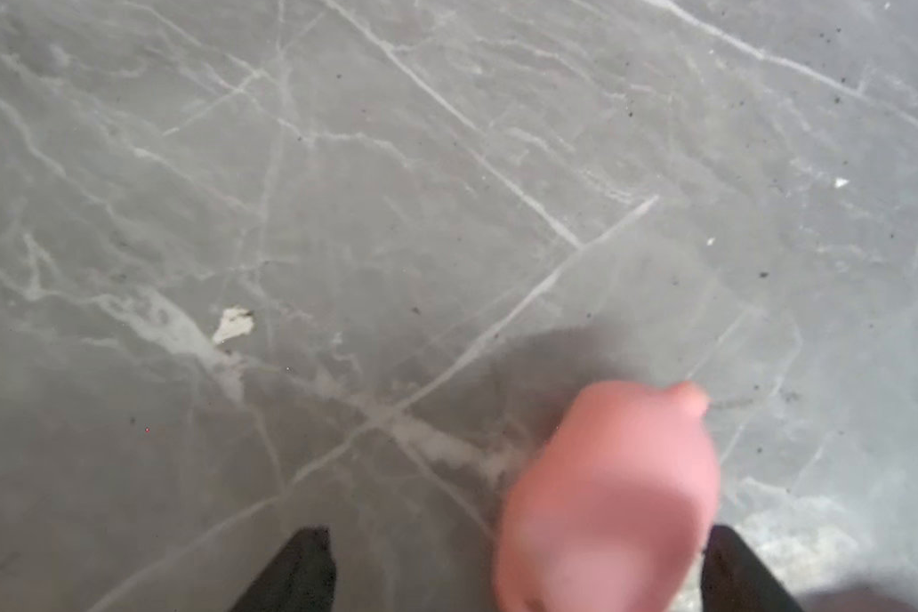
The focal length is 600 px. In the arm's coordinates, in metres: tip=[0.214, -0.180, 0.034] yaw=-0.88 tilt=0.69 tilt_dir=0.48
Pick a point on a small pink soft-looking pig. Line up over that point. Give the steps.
Small pink soft-looking pig: pixel (609, 511)
Going straight down, the gripper lands at: (506, 559)
Error right in the picture ≈ 0.016 m
Error up in the picture ≈ 0.008 m
Picture right, in the arm's axes = (cos(yaw), sin(yaw)) = (cos(-0.88), sin(-0.88)) = (0.637, -0.771)
Picture up, in the arm's axes = (-sin(yaw), cos(yaw)) = (0.771, 0.637)
Move = error right × picture right + error up × picture up = 0.016 × (0.637, -0.771) + 0.008 × (0.771, 0.637) = (0.016, -0.007) m
Goal = tip + move = (0.214, -0.180) + (0.016, -0.007) = (0.230, -0.187) m
Length of the move = √(0.016² + (-0.007)²) = 0.017 m
Lined up to begin with (within 0.02 m)? 0.017 < 0.02, so yes
